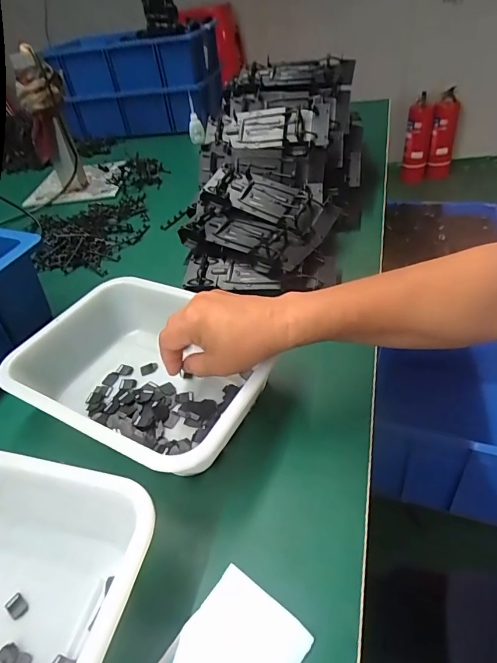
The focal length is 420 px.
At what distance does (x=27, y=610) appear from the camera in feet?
0.982

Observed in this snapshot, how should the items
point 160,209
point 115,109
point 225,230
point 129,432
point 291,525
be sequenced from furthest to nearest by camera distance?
point 115,109 > point 160,209 > point 225,230 > point 129,432 > point 291,525

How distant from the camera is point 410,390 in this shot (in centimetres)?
83.0

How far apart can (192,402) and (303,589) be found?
0.631ft

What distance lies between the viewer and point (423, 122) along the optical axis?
7.680 feet

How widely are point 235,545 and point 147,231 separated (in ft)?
1.789

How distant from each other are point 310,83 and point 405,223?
0.949m

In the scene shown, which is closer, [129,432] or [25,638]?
[25,638]

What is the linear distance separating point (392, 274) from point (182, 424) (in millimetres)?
234

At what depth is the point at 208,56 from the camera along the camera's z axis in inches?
44.19

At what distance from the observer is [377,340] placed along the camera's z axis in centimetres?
36.1

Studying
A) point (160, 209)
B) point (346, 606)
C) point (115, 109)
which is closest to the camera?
point (346, 606)

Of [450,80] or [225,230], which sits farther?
[450,80]

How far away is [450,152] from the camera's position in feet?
8.047

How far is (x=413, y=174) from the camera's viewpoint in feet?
8.298

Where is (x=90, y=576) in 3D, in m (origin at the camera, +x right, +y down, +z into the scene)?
(-0.116, 0.180, 0.311)

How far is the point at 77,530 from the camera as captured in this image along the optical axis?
0.333m

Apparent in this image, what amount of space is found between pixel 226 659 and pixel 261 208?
0.505 meters

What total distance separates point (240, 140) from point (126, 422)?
1.586ft

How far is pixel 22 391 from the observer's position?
0.381 metres

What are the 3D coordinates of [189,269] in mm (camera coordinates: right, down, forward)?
(-81, -84, 577)

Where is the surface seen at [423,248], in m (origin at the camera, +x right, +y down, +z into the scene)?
(0.566, -0.268, 1.364)

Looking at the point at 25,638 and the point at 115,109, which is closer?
the point at 25,638
